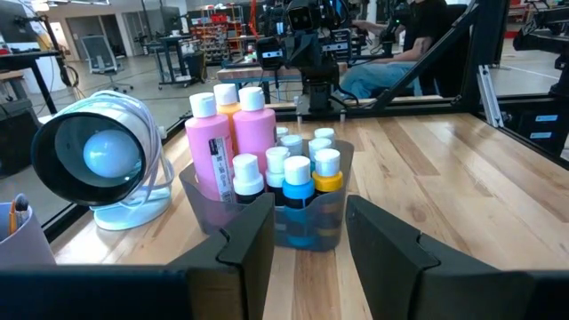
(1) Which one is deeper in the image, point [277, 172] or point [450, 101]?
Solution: point [450, 101]
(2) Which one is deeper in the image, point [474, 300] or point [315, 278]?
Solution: point [315, 278]
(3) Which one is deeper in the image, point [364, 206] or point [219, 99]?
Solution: point [219, 99]
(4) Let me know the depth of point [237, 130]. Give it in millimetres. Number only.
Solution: 334
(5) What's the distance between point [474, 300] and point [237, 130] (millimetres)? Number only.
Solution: 307
